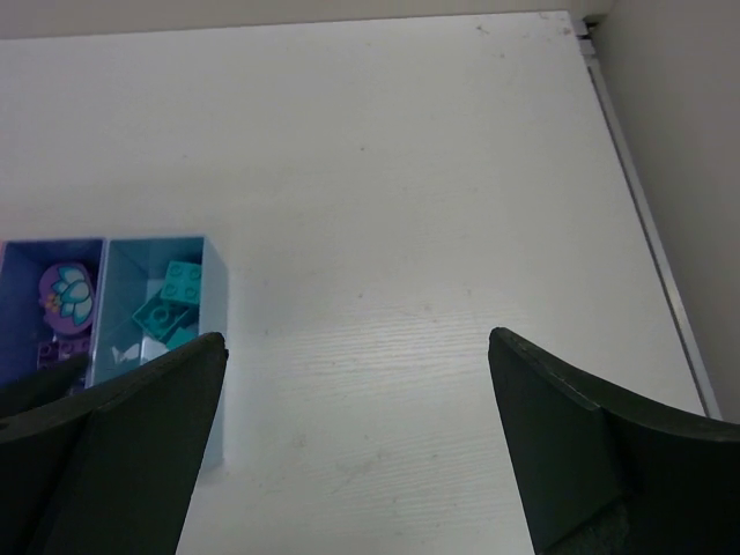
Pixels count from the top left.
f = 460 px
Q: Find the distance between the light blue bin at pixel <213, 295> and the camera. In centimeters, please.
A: 35.6
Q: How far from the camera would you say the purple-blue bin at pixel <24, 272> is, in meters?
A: 0.349
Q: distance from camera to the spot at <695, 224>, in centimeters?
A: 44.9
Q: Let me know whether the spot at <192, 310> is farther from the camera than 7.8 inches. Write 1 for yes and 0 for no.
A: 1
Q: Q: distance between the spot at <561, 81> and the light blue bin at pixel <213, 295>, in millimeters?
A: 430
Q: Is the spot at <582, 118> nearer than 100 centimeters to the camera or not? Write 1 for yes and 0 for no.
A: 1
